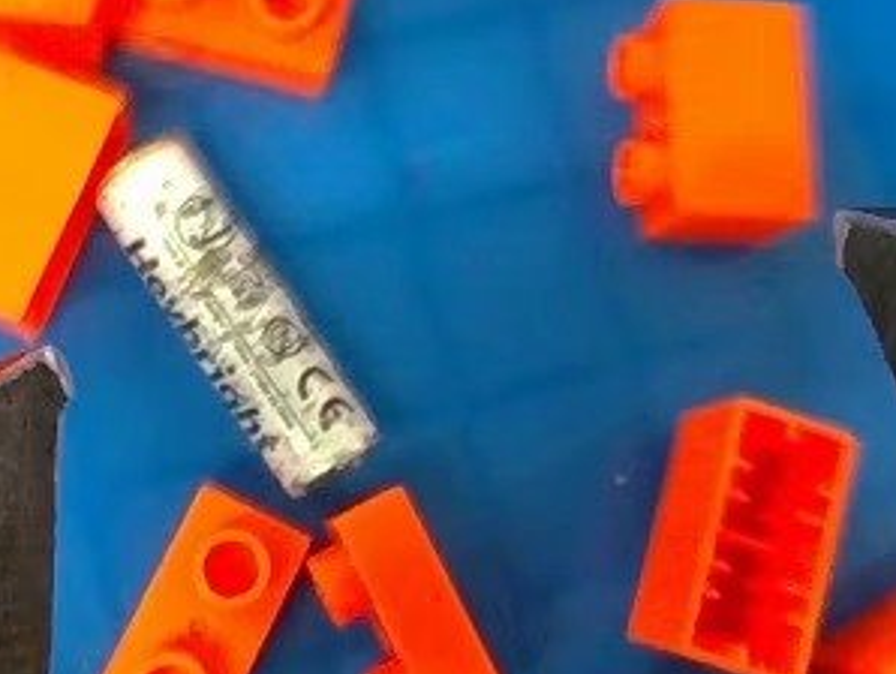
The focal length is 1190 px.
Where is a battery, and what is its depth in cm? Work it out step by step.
Pixel: (239, 308)
Edge pixels: (127, 154), (338, 468)
Size in pixels = √((338 − 127)² + (468 − 154)²) = 378 px
Real size ≈ 4.6 cm
Depth = focal length × real size ÷ size in pixels = 1190 × 4.6 ÷ 378 = 14.5 cm
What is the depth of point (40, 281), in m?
0.140
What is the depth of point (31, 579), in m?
0.093
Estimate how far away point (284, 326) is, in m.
0.143
